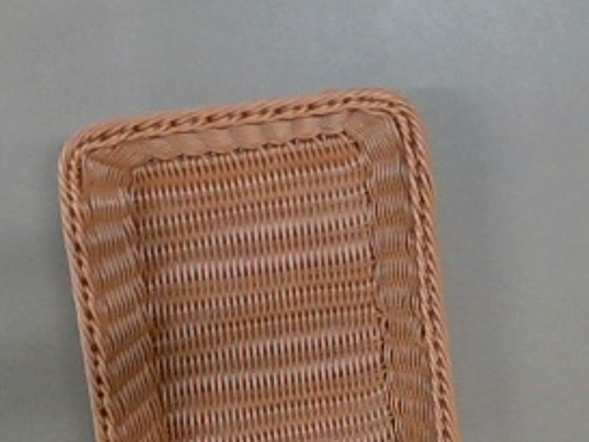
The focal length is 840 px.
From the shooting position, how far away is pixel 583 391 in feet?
2.09

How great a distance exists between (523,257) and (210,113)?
0.26 meters

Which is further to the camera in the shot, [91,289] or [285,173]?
[285,173]

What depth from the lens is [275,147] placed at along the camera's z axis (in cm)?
60.4

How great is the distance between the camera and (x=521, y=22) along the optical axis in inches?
23.34

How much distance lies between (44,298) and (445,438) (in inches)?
12.01

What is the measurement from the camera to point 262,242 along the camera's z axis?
61.6 cm

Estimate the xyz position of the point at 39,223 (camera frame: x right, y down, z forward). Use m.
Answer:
(-0.184, 0.001, 0.614)

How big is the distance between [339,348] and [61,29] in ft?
1.01

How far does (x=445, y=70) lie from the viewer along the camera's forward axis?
0.60 meters

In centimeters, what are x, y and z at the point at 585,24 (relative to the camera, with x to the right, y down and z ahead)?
(21.3, -14.4, 59.3)

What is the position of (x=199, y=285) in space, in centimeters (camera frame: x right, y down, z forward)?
(-6.9, 4.6, 62.0)

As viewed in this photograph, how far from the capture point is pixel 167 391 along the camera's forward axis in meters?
0.63

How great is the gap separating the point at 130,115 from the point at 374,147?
0.579 ft

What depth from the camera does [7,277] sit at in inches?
24.43

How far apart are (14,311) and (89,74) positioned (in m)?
0.18

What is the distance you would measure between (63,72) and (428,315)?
1.012ft

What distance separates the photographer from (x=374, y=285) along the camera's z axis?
0.62m

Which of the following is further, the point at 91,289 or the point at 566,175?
the point at 566,175

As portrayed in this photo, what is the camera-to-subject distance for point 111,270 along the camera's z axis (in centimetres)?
58.4
